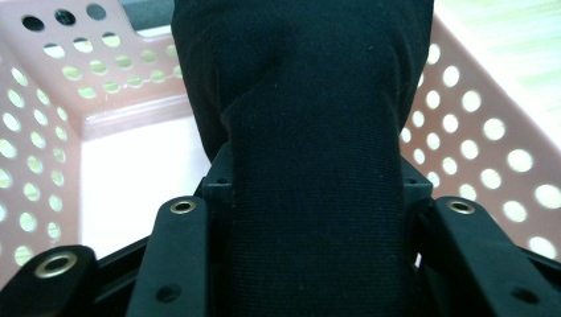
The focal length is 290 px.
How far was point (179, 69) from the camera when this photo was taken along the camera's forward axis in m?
0.19

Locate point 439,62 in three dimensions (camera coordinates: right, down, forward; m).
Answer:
(0.074, -0.045, 0.132)

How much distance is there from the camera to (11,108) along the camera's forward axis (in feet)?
0.45

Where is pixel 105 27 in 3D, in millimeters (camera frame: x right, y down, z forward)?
(-96, -72, 156)

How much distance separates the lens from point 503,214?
0.12 metres

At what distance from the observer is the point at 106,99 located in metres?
0.19

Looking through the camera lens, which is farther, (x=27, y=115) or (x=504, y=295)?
(x=27, y=115)

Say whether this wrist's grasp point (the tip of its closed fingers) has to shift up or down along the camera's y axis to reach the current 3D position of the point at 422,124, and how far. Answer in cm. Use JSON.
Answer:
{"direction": "up", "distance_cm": 2.6}

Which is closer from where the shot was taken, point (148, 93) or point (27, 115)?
point (27, 115)

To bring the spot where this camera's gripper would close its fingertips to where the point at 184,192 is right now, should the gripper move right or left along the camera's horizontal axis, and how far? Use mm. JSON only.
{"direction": "left", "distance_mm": 67}

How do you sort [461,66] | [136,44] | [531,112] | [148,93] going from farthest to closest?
[148,93] → [136,44] → [461,66] → [531,112]

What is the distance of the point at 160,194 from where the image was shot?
0.560ft

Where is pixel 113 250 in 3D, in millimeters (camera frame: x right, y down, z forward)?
(-91, 50, 154)

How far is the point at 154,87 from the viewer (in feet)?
0.64

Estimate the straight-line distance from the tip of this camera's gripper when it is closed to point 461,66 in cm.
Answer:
8.3

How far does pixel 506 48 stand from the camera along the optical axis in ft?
0.79

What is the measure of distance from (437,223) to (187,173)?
5.67 inches

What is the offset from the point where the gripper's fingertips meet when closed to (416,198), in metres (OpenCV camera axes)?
(0.029, 0.004, -0.033)

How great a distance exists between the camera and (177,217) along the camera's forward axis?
0.07 meters

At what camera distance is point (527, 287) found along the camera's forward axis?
49 mm

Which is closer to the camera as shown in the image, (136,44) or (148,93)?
(136,44)

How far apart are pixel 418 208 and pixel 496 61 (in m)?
0.22

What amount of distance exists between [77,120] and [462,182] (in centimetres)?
23.0

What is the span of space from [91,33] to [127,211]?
0.332ft

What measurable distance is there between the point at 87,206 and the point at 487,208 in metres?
0.21

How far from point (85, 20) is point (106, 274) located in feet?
0.48

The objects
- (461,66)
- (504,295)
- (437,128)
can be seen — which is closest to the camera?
(504,295)
